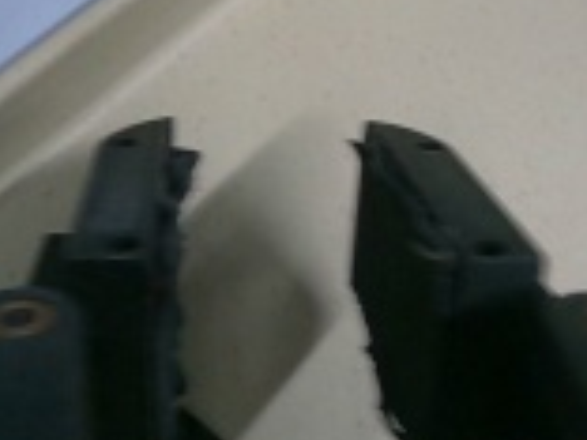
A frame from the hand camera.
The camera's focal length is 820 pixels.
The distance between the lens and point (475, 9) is 14.3 cm.
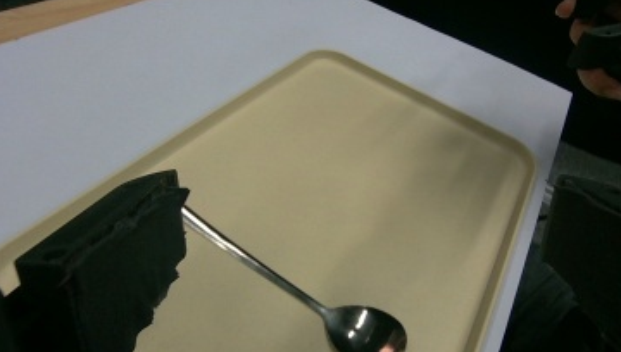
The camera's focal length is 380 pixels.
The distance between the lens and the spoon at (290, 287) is 24.4 cm.
